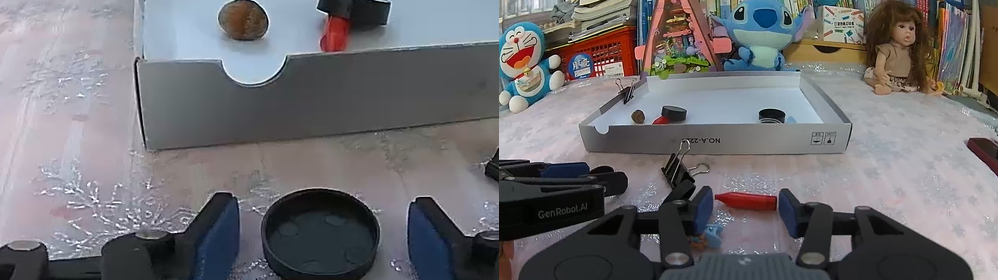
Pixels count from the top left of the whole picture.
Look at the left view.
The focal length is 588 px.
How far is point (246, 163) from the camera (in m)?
0.19
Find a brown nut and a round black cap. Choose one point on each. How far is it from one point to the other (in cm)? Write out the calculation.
Brown nut: pixel (241, 20), depth ≈ 25.9 cm
Round black cap: pixel (319, 237), depth ≈ 16.4 cm
Offset across the image ≈ 7.8 cm
Depth offset = 25.9 − 16.4 = 9.5 cm
Total distance = √(offset across the image² + depth offset²) = √(7.8² + 9.5²) = 12.3 cm
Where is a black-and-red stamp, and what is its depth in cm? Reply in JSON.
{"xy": [350, 12], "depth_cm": 26.6}
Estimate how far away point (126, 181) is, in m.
0.18
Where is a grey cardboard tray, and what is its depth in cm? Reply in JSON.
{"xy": [450, 86], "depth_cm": 20.8}
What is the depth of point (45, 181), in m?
0.18
